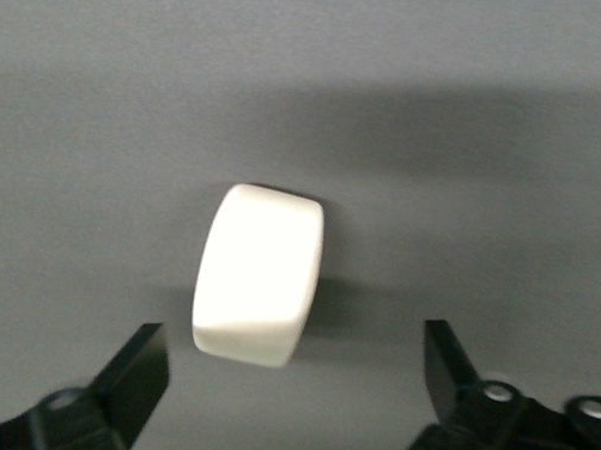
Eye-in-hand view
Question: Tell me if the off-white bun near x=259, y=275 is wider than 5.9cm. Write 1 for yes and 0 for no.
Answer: 0

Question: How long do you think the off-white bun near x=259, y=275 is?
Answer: 5.9cm.

